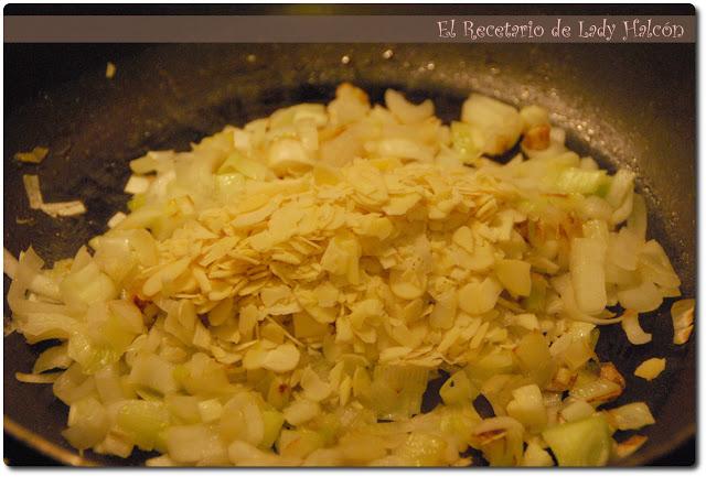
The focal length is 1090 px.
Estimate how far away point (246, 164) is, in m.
0.403
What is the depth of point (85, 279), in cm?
37.5
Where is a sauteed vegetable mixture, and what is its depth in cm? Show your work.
Position in the image: (353, 299)
Edges: (17, 321), (673, 271)
Apparent size = √((673 - 17)² + (321 - 271)²) = 658 px
Real size ≈ 21.9 cm
Depth = focal length × real size / apparent size = 1090 × 21.9 / 658 = 36.3 cm
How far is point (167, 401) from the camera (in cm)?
35.1
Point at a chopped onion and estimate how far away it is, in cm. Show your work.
Position in the image: (630, 416)
Edges: (608, 418), (651, 414)
Apparent size = √((651 - 608)² + (418 - 414)²) = 43 px
Real size ≈ 1.4 cm
Depth = focal length × real size / apparent size = 1090 × 1.4 / 43 = 35.5 cm
